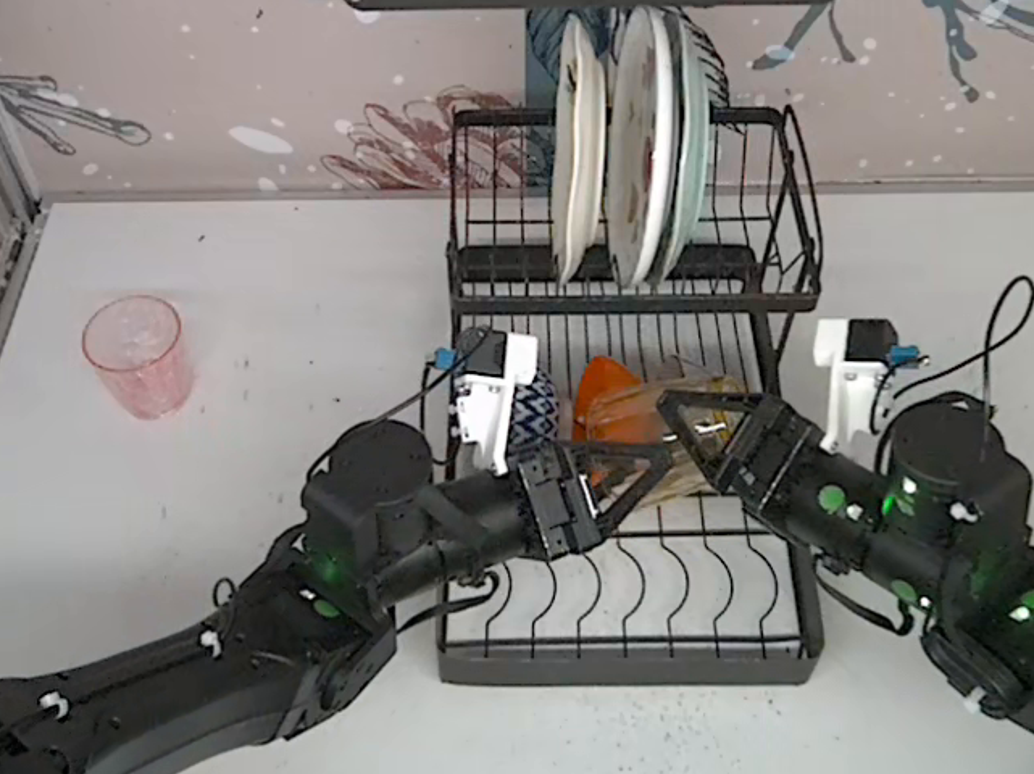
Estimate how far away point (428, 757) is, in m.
0.87
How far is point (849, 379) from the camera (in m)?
0.74
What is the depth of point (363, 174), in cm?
126.1
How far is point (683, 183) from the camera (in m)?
0.76
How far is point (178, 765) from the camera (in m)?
0.55
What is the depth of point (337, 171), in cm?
126.0
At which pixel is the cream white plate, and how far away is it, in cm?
(579, 97), 76.2 cm
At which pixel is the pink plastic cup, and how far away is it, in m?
(144, 344), 1.031 m
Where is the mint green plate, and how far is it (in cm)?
(671, 78), 76.7 cm
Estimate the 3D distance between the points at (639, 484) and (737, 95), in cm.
59.7
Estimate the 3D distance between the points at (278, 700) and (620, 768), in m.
0.36
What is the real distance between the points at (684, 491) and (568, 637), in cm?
20.7
